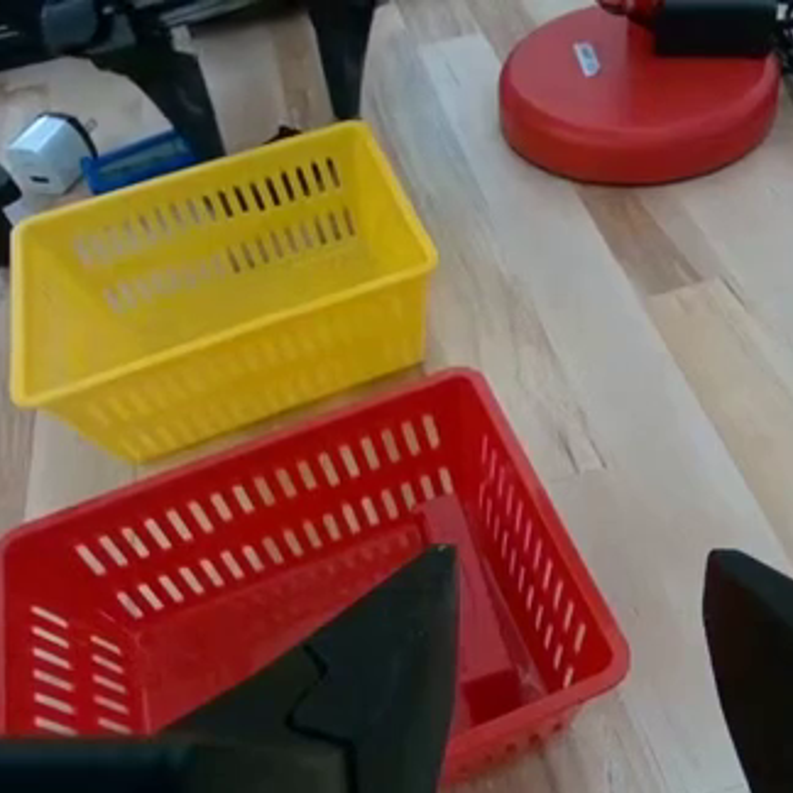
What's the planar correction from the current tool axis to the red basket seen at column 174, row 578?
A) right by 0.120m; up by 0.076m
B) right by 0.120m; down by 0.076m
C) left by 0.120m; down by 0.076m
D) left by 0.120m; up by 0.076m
C

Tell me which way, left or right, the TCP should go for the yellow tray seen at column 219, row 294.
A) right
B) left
B

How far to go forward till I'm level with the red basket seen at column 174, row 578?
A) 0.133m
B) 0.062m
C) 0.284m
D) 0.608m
A

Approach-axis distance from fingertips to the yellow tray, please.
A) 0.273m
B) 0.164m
A

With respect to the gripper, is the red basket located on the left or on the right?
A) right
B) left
B

